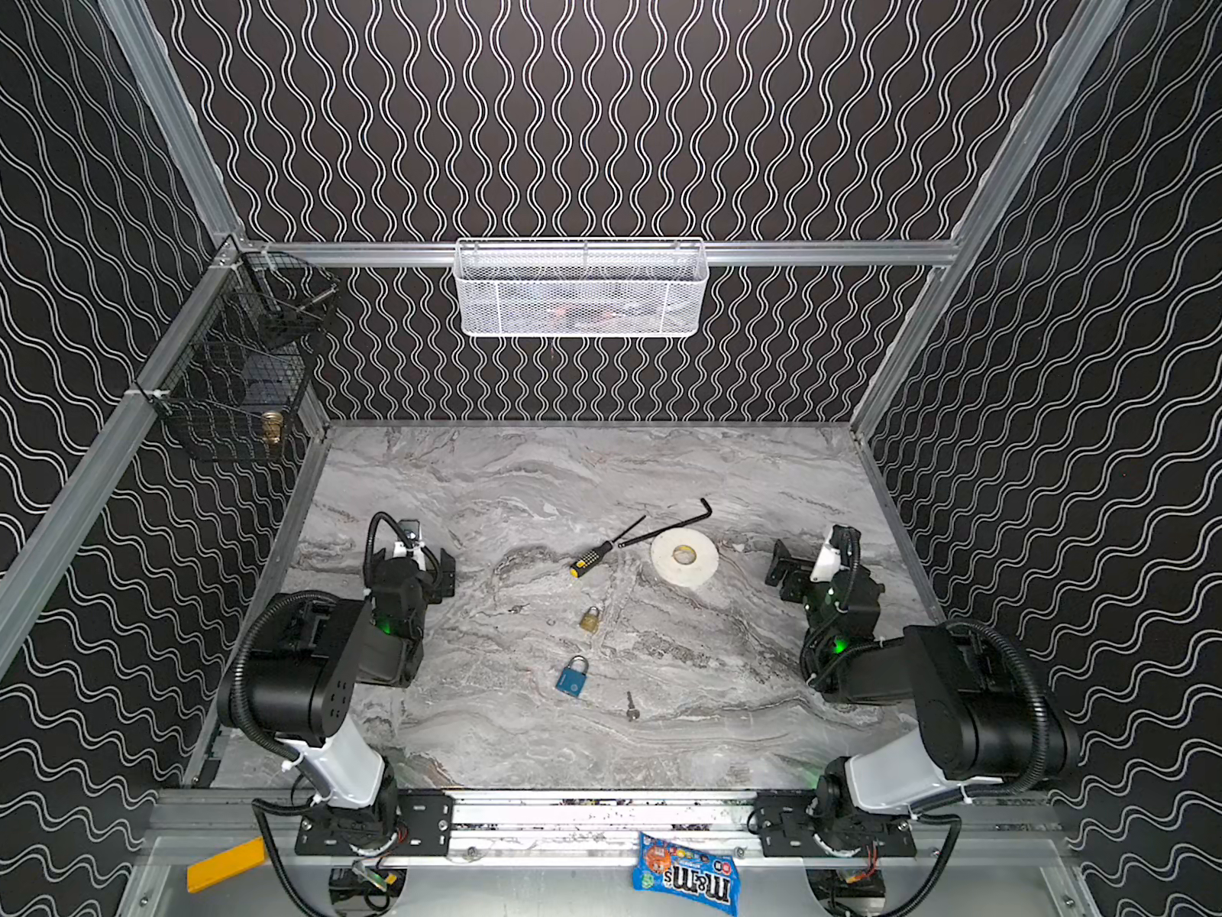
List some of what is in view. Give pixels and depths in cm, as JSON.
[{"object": "black hex key", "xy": [703, 502], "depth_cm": 109.6}]
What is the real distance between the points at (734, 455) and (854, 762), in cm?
63.8
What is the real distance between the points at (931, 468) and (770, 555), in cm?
33.2
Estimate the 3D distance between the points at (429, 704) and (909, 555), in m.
0.905
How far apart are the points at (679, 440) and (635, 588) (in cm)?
37.5
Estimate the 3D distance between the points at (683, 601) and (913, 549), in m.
0.490
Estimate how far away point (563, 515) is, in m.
1.076
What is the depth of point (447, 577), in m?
0.903
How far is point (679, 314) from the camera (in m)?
0.904
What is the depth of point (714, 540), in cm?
104.2
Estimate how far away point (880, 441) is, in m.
1.203
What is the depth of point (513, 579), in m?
0.992
